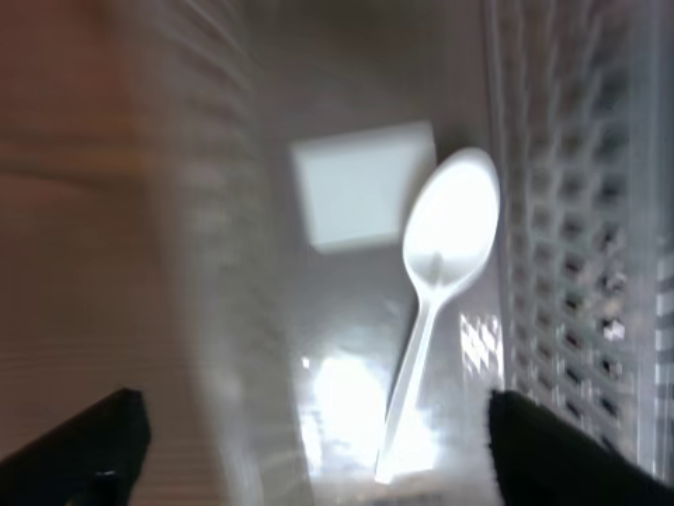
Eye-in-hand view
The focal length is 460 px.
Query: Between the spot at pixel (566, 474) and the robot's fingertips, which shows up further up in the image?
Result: the robot's fingertips
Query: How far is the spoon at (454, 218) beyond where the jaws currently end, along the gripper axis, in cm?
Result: 11.8 cm
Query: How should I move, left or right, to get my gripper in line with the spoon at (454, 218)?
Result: right
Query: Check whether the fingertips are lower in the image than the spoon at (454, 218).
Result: yes
